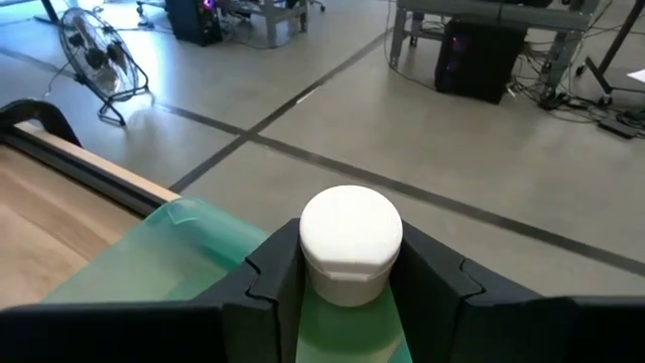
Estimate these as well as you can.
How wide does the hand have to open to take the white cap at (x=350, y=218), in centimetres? approx. 2.5 centimetres
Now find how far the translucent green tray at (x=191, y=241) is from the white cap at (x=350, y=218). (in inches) approx. 7.8 inches
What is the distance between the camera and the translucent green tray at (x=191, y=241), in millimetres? approx. 252 millimetres
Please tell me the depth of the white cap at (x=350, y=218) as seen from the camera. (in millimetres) approx. 89 millimetres
